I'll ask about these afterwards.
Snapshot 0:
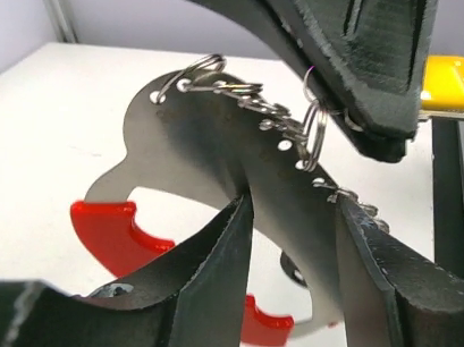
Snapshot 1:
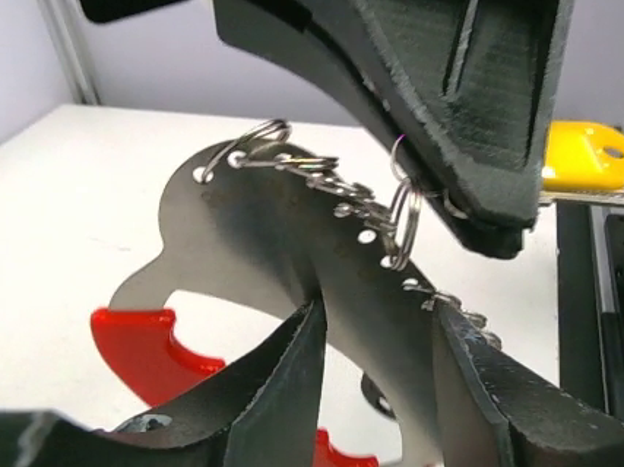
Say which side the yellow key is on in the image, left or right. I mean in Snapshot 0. Right
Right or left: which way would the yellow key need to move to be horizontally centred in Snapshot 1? Left
